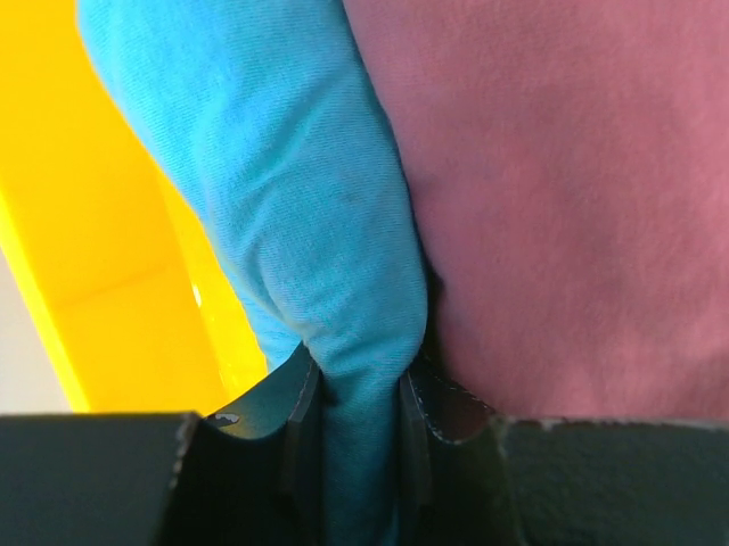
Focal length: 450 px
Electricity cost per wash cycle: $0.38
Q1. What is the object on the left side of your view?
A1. It is a smooth yellow container that looks like a tray or bin.

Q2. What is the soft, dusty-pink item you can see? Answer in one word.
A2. Cloth

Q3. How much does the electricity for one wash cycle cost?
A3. The electricity for one wash cycle costs $0.38.

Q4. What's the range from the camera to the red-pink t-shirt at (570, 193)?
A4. 0.091 meters

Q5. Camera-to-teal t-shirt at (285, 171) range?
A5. 0.098 meters

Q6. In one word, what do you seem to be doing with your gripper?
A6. Grasping

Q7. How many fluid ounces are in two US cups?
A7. There are 16 US fluid ounces in two US cups.

